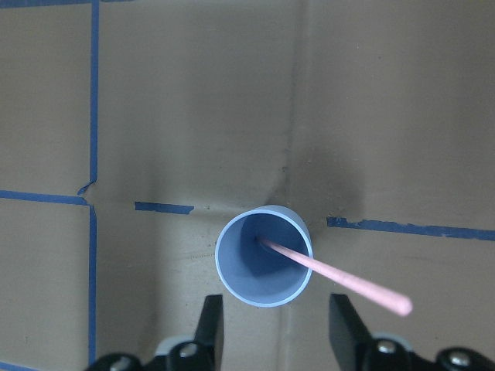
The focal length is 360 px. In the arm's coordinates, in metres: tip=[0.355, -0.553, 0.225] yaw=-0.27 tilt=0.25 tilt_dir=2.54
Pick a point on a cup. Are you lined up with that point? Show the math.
Cup: pixel (261, 277)
Where the gripper would land: (301, 258)
Error right in the picture ≈ -0.041 m
Error up in the picture ≈ -0.030 m
Picture right, in the arm's axes = (cos(yaw), sin(yaw)) = (cos(-0.27), sin(-0.27)) = (0.964, -0.267)
Picture up, in the arm's axes = (-sin(yaw), cos(yaw)) = (0.267, 0.964)
Move = error right × picture right + error up × picture up = -0.041 × (0.964, -0.267) + (-0.030) × (0.267, 0.964) = (-0.048, -0.018) m
Goal = tip + move = (0.355, -0.553) + (-0.048, -0.018) = (0.307, -0.571) m
Length of the move = √((-0.048)² + (-0.018)²) = 0.051 m
Lined up (within 0.02 m)? 0.051 ≥ 0.02, so no
